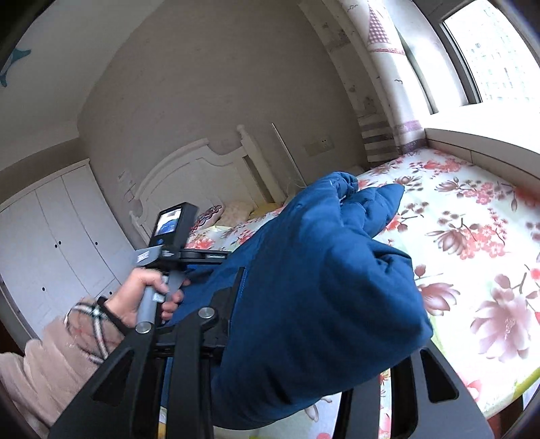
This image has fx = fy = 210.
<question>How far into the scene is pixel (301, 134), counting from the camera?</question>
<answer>119.2 centimetres</answer>
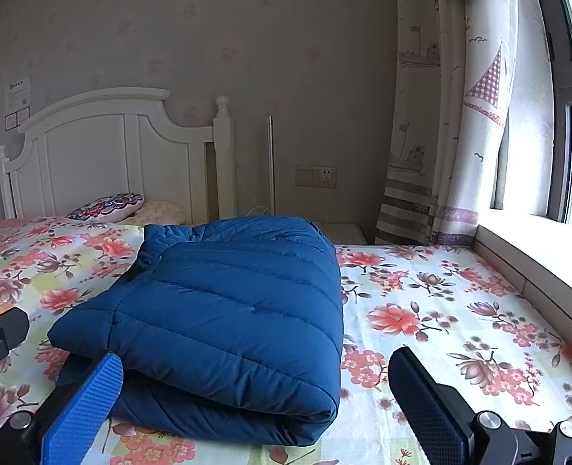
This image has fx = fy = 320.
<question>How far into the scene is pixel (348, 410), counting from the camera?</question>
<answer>27.8 centimetres</answer>
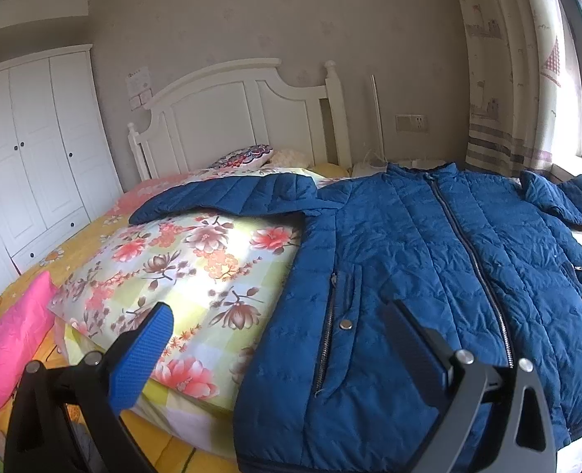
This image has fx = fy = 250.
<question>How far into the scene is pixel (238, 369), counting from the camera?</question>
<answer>23.5 centimetres</answer>
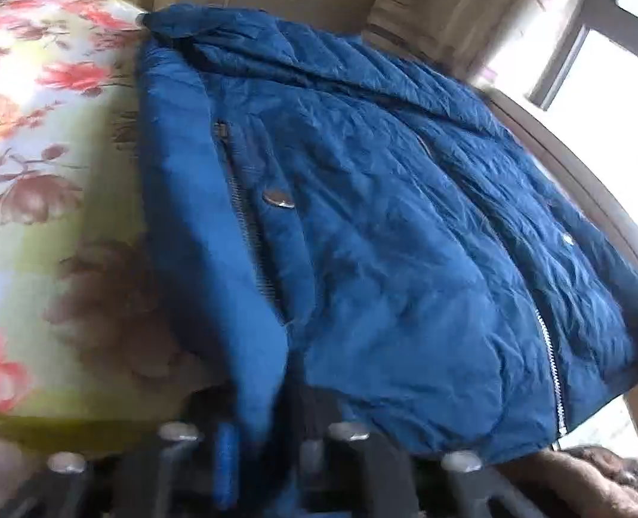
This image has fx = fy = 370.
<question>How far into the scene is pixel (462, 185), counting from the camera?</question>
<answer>29.2 centimetres</answer>
